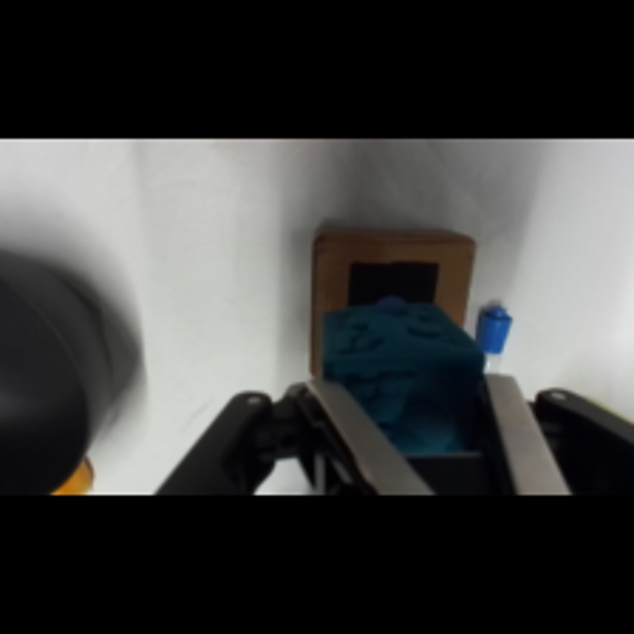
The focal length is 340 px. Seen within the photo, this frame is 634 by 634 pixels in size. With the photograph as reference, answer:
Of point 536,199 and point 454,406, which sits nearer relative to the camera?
point 454,406

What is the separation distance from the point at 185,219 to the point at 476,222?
0.600ft

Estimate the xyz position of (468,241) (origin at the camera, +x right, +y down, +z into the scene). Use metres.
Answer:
(0.079, -0.042, 0.180)

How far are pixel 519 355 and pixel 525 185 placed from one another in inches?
4.45

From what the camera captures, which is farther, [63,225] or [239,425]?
[63,225]

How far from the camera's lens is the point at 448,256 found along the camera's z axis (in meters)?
0.180

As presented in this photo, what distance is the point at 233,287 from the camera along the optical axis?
0.230 meters

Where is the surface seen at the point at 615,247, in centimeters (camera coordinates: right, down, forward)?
(18.8, -4.7, 21.6)

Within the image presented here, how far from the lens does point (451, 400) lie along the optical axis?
0.390 feet

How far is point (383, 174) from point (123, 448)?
28.2 centimetres

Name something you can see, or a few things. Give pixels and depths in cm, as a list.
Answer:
- blue cube (397, 372): 11.7 cm
- wooden block (392, 270): 18.2 cm

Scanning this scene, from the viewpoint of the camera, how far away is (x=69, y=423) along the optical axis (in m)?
0.248

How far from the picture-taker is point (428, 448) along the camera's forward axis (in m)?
0.123

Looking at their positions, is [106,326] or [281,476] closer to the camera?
[106,326]

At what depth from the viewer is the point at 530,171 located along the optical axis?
20.3 centimetres

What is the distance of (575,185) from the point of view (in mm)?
205

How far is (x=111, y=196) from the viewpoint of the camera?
0.698ft

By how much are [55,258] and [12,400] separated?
12.0 cm
